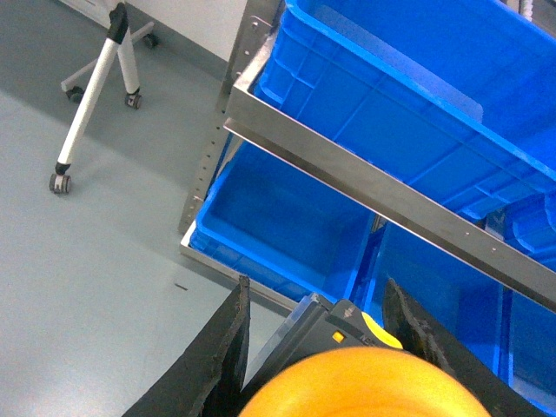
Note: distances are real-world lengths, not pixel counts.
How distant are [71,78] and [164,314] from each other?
0.876 metres

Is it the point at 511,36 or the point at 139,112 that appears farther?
the point at 139,112

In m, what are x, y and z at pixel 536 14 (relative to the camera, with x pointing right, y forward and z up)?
(0.781, 1.060, 0.623)

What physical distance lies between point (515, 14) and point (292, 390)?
734 mm

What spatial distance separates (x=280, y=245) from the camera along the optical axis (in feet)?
3.329

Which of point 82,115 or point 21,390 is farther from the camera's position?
point 82,115

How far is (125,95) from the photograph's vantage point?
4.477 ft

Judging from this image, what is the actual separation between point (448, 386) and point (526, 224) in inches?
23.82

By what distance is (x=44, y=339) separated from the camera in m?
0.894

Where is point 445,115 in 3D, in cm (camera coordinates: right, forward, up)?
(19.5, 41.4, 12.2)

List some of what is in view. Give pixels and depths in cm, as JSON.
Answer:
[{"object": "yellow button", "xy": [356, 386], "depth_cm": 6.3}, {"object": "blue box", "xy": [408, 87], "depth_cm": 39.9}]

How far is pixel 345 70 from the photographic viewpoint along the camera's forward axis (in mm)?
417

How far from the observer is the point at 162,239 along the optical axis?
3.725 ft

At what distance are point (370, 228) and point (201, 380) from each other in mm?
930

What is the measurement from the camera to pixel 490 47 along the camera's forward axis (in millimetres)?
617

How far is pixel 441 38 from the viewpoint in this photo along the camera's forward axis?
634 mm

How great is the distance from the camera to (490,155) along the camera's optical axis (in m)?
0.440

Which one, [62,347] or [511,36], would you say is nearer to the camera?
[511,36]
